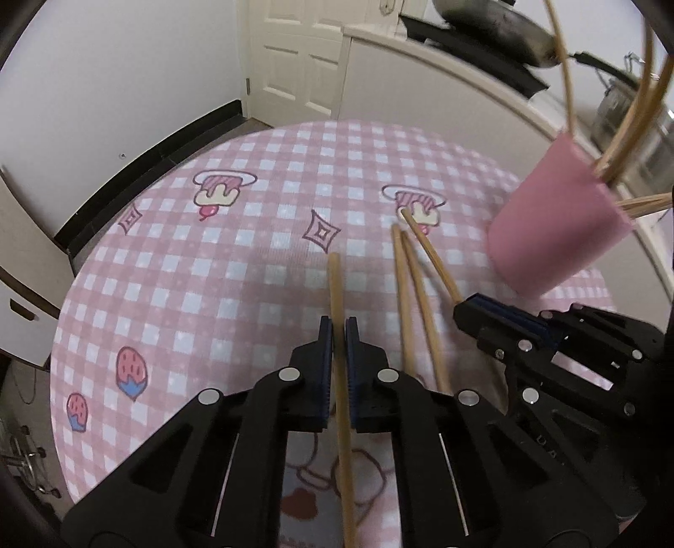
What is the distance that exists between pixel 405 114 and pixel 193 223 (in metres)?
0.388

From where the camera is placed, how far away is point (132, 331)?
0.117 meters

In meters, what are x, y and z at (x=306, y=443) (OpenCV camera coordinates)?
(-0.016, 0.091, 0.106)

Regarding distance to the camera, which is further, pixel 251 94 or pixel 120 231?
pixel 251 94

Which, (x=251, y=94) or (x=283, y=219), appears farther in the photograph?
(x=251, y=94)

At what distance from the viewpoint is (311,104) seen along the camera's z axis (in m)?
1.092

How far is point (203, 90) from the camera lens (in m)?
1.071

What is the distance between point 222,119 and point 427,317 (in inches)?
65.17

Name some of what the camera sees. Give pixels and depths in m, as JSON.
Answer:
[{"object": "single chopstick", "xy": [335, 287], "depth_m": 0.145}, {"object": "white panelled door", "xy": [303, 58], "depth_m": 0.905}, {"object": "counter", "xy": [414, 88], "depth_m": 0.344}]

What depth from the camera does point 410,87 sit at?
0.346 m

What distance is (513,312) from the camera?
0.112 m

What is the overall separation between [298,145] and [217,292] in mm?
145

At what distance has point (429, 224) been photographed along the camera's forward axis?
18.6 centimetres

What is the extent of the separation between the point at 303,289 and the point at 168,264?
0.298 ft

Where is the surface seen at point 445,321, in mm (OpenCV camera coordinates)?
(65, 38, 148)

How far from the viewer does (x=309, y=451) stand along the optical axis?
10.4cm

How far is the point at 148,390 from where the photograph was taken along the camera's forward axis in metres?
0.103
